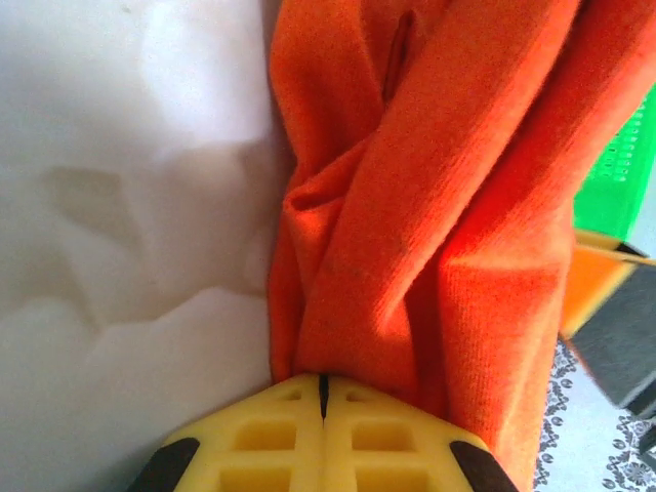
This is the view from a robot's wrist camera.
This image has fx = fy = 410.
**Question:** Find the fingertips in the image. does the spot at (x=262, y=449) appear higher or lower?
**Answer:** lower

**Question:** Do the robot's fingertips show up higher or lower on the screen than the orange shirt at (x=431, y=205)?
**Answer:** lower

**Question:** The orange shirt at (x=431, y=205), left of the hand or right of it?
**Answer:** right

